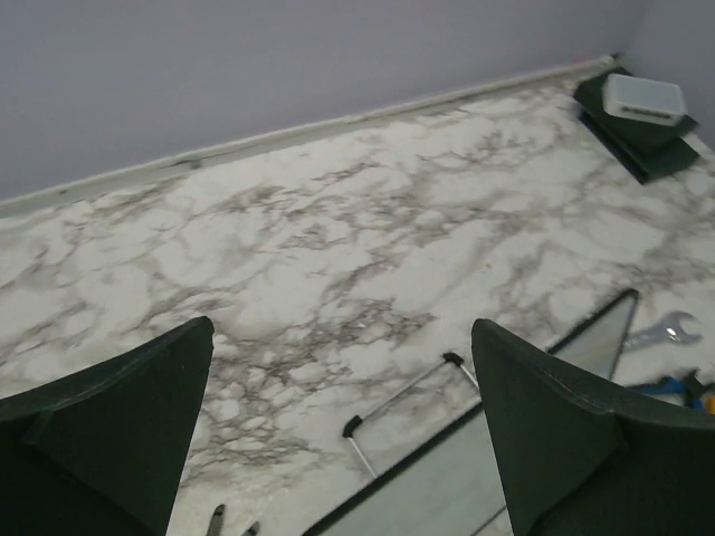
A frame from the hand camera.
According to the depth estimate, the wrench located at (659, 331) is 525 mm from the camera.
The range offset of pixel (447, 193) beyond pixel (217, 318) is 113 mm.
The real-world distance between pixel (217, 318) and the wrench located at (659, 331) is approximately 530 mm.
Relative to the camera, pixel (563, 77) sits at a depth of 779 mm.
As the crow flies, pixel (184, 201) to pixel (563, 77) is 680 mm.
